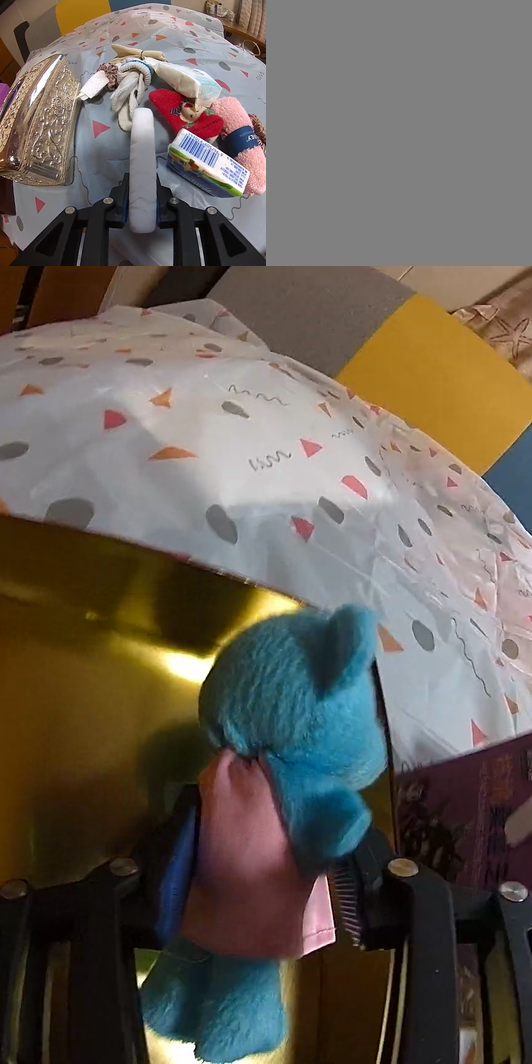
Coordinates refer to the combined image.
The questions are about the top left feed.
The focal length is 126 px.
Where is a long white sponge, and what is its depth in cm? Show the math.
Position in the image: (142, 147)
Opposite edges: (129, 170), (156, 170)
Apparent size = 156 - 129 = 27 px
Physical size ≈ 2.0 cm
Distance from the camera = focal length × physical size / apparent size = 126 × 2.0 / 27 = 9.3 cm
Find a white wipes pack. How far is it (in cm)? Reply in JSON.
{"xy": [186, 80], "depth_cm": 12.8}
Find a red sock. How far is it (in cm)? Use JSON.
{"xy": [176, 108], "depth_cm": 14.6}
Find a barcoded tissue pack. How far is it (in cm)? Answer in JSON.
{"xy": [207, 166], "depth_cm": 8.3}
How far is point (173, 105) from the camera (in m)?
0.15
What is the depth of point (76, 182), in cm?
14.1
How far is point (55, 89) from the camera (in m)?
0.12
